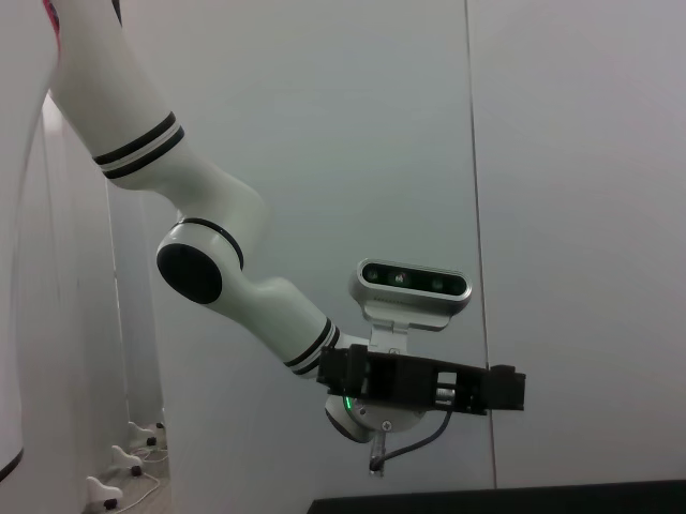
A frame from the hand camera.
how far the surface at 504,243 from the surface at 670,250
A: 19.1 cm
B: 9.3 cm
C: 6.5 cm
D: 13.4 cm
A
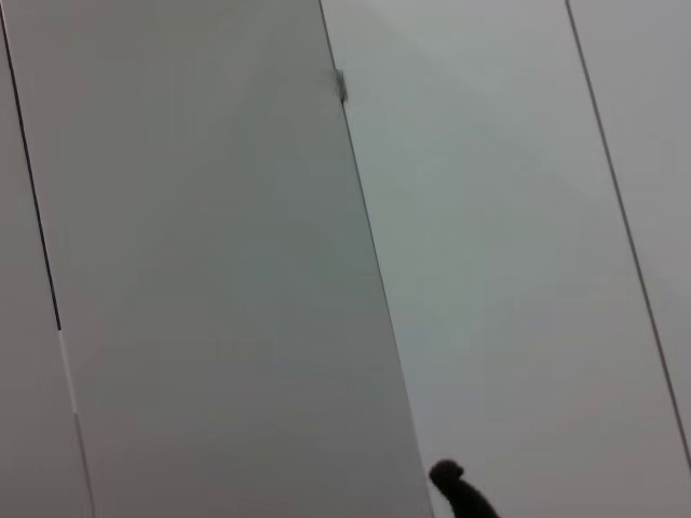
how far the surface at 157,362 from the surface at 96,296
A: 9.9 cm
B: 6.3 cm
A
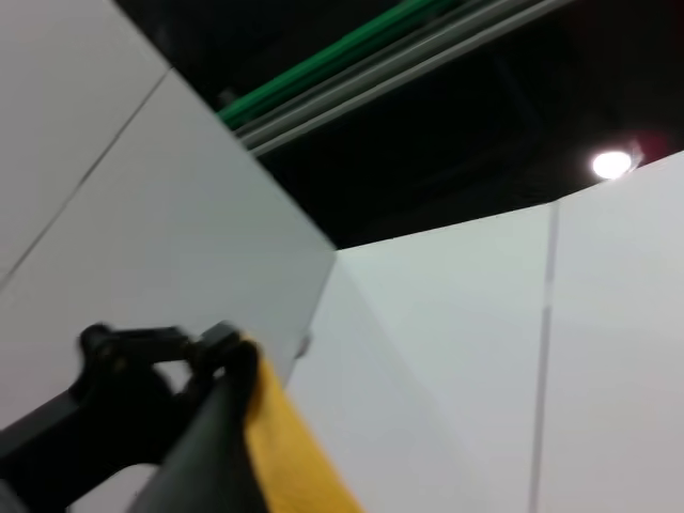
how far the surface at 315,241 from the surface at 41,275
A: 10.4 cm
B: 46.6 cm
C: 98.5 cm
D: 22.0 cm
B
